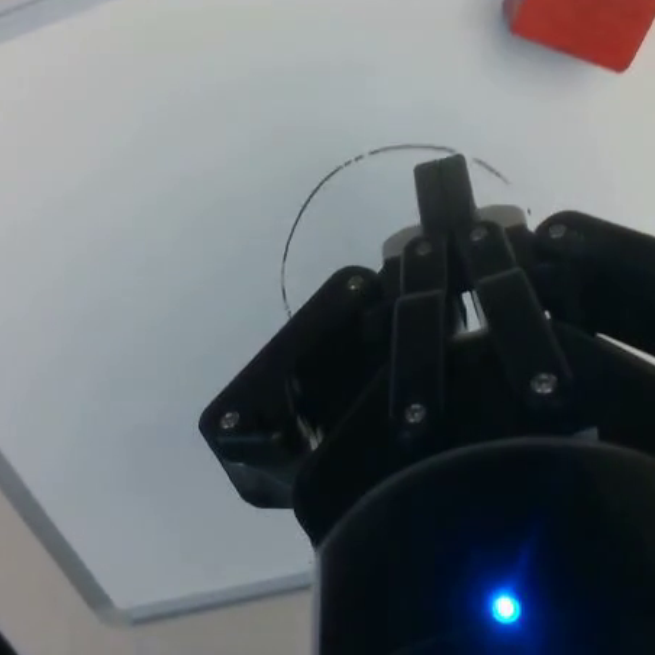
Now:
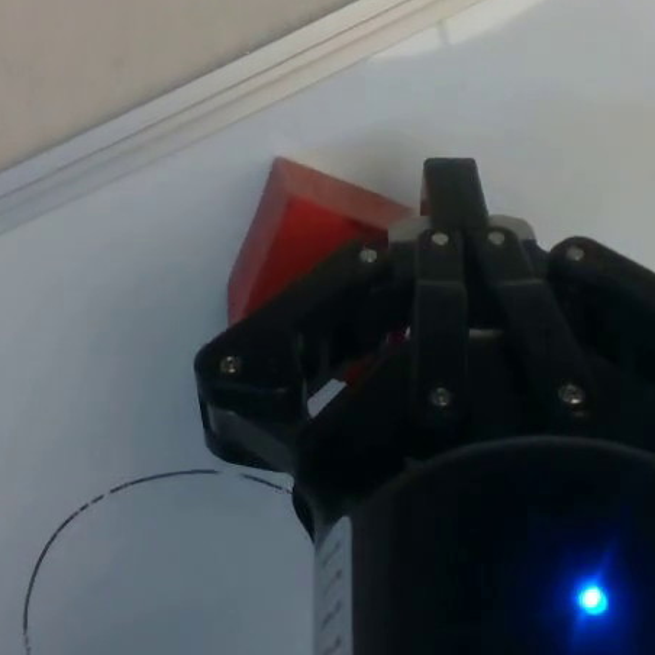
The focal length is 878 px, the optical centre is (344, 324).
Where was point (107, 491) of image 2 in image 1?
[365, 155]
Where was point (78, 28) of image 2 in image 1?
out of view
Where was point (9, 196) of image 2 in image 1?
out of view
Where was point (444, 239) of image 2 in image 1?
moved
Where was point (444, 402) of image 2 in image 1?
moved
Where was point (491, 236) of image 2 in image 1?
moved
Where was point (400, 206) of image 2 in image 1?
out of view
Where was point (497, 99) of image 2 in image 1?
out of view
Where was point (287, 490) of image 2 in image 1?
[506, 179]
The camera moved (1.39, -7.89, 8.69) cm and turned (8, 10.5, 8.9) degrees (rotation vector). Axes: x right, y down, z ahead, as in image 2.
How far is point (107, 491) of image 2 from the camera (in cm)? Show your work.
Same point in image 1: (365, 155)
Lens distortion: small
With the camera's turn undone = (365, 155) rotated by (-8, -10.5, -8.9) degrees = (187, 289)
Shift in y = 289 - 491 = -202 px
Pixels from centre = 289 - 324 = -35 px
Depth = (focal length · move down - pixels from centre · move ahead) / shift = (878 · (-7.89) - (-35) · 8.69) / (-202) = (-6927.42 - (-304.15)) / (-202) = -6623.27 / (-202) = 32.8 cm
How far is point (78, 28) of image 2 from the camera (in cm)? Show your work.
Same point in image 1: out of view, so can't triangulate
Depth ≈ 26.1 cm
